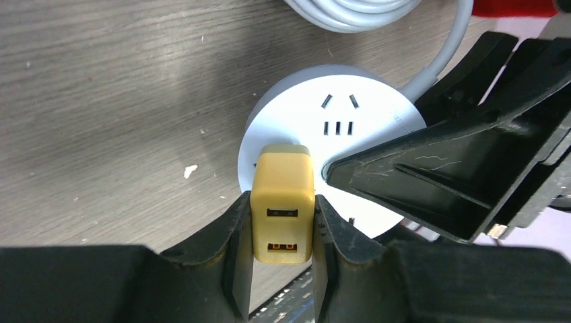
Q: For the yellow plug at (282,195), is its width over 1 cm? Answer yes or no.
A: yes
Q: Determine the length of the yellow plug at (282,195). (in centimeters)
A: 5.5
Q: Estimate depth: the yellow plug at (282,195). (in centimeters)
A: 11.3
